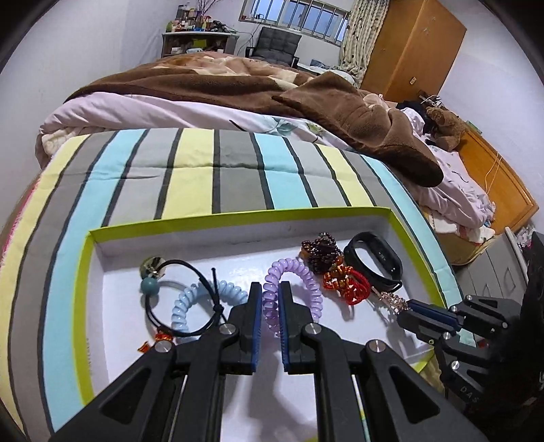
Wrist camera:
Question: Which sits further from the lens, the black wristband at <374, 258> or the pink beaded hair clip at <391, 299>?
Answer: the black wristband

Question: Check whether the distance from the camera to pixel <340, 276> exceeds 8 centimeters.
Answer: yep

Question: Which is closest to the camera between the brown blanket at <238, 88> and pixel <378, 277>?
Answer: pixel <378, 277>

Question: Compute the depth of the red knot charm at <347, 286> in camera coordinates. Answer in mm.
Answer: 148 millimeters

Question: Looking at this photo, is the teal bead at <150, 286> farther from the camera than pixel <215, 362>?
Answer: yep

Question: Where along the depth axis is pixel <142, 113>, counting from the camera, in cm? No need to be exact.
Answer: 33 centimeters

